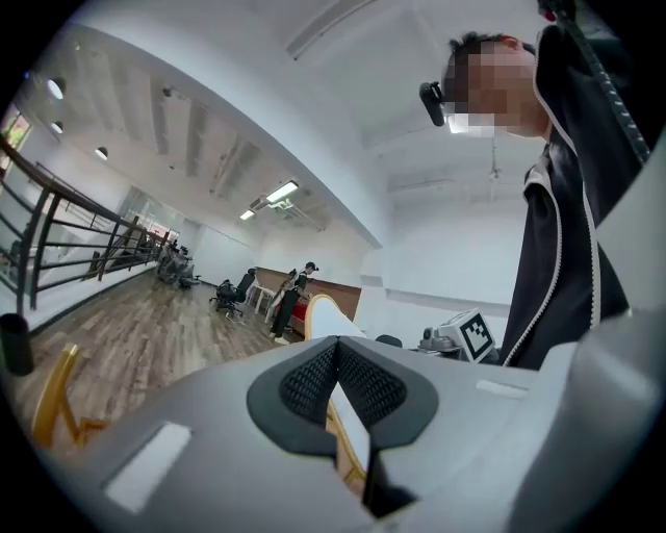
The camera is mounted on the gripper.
(1) What's the range from the camera to point 451,328 in m?
Solution: 0.20m
(2) Depth-wise, which is further back, point 476,324 or point 281,162?
Solution: point 281,162
(3) Point 231,209 further away than point 378,152?
Solution: yes
(4) How distant is point 476,324 from point 378,152 in m?
Solution: 2.53m
(5) Distance of point 223,133 from the lens in m?
Solution: 2.45m
(6) How much distance separates the camera from point 271,172 in m?
Solution: 3.34m
(7) Point 451,328 from point 223,133, distance in m?
Solution: 4.56m
(8) Distance of point 271,172 relative to point 231,209 in m?
Solution: 2.83m
